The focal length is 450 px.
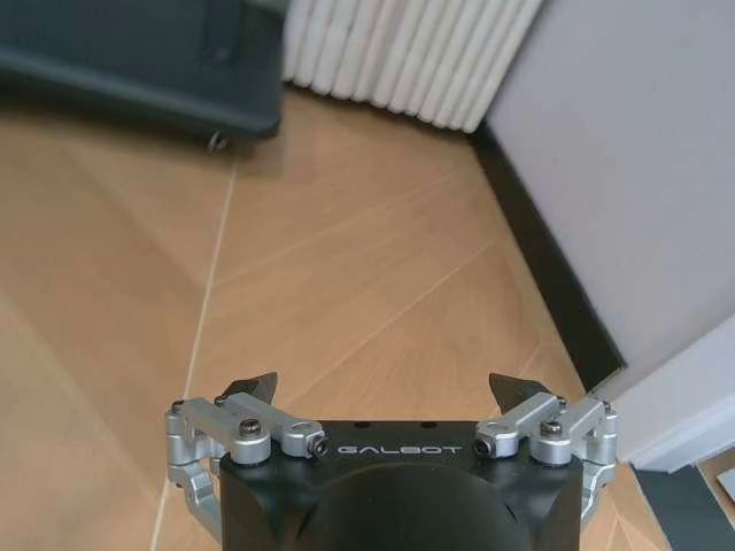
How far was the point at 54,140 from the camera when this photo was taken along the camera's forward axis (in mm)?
501

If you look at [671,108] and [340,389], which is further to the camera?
[671,108]

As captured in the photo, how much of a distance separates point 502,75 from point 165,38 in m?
0.547

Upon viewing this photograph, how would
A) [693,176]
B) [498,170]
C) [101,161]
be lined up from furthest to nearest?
1. [498,170]
2. [101,161]
3. [693,176]

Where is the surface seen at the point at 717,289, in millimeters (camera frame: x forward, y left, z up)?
(418, -334, -11)

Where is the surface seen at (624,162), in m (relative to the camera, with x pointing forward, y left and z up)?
(0.545, -0.320, 0.142)

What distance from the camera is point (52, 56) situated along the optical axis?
45.7 centimetres

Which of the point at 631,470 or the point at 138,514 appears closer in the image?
the point at 138,514

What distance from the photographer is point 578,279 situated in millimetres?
589

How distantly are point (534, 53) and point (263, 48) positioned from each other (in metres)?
0.444

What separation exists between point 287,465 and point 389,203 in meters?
0.568

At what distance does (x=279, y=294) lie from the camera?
0.469 meters

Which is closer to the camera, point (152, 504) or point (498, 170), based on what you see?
point (152, 504)

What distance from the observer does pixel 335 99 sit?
2.699ft

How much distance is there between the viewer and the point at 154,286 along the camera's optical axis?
16.64 inches

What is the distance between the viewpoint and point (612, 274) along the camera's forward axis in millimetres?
538

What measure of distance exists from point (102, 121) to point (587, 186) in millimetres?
629

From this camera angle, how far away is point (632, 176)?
531 mm

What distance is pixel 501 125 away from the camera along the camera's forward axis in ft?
2.677

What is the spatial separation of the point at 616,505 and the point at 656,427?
0.281ft

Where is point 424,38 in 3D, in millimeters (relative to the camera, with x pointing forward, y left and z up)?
(733, -102, 395)

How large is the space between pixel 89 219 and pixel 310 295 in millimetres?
235

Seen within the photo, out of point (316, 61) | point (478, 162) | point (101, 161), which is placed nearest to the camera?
point (101, 161)
